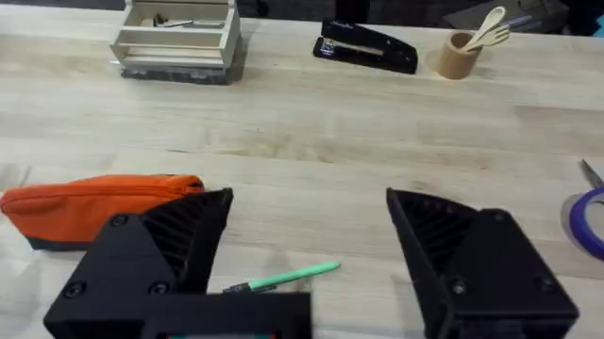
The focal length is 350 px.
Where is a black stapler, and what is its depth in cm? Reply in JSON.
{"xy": [351, 43], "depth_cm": 59.3}
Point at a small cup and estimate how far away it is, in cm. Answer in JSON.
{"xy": [456, 64], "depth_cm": 57.0}
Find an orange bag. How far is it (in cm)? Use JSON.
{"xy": [59, 213], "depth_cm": 40.0}
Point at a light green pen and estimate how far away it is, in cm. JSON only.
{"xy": [262, 283], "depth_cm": 42.5}
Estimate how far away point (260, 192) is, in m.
0.50
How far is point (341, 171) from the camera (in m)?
0.51
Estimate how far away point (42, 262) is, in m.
0.45
